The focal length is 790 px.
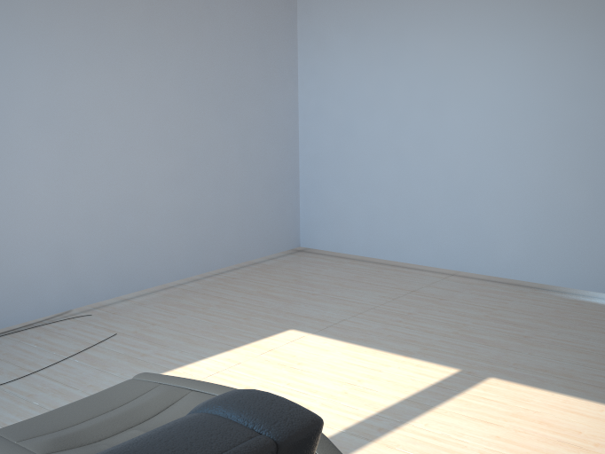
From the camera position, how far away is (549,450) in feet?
11.4

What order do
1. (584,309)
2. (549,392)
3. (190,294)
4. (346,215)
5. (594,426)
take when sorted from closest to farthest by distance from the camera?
(594,426)
(549,392)
(584,309)
(190,294)
(346,215)

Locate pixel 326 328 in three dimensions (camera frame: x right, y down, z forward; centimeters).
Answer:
(16, 66, 516)

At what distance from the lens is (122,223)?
19.0 ft

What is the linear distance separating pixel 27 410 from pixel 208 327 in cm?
151

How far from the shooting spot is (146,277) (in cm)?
602

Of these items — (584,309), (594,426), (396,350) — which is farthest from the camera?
(584,309)

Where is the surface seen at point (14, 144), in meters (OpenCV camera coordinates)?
(-1.85, -0.53, 5.01)

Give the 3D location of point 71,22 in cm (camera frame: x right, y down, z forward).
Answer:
(-156, -138, 525)

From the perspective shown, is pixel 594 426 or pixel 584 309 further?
pixel 584 309

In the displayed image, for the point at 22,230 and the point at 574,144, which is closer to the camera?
the point at 22,230

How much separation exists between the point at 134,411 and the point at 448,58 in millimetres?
4723

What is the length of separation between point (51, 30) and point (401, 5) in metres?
2.84

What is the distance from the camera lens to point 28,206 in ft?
16.9

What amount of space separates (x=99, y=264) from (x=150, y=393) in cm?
348

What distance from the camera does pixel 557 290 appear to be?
236 inches

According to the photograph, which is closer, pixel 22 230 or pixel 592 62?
pixel 22 230

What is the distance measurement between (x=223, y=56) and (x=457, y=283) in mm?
2633

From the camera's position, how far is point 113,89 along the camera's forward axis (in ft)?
18.3

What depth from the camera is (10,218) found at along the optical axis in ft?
16.6

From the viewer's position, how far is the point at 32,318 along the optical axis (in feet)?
17.3

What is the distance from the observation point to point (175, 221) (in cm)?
619

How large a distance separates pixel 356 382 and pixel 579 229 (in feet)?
8.14
